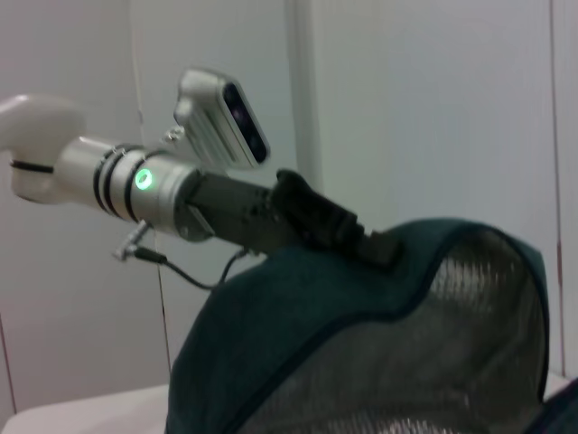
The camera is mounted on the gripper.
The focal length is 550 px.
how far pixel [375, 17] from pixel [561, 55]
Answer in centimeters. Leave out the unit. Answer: 37.0
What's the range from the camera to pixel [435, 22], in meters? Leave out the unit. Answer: 0.663
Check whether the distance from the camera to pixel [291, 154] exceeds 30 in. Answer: yes
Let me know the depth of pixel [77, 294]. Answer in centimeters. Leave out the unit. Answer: 125.1
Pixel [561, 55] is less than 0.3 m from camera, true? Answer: no
